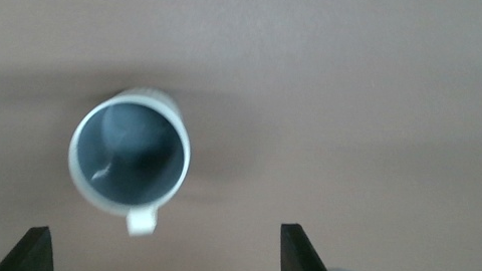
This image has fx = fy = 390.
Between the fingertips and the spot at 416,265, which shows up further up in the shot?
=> The fingertips are further up in the shot.
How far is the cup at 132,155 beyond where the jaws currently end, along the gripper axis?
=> Close to 194 mm.
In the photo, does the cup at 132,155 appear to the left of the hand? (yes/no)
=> yes
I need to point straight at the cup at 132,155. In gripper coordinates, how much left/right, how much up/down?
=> It's 43 mm to the left and 22 mm down in the gripper's frame.
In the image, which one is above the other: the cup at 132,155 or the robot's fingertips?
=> In the image, the cup at 132,155 is above the robot's fingertips.
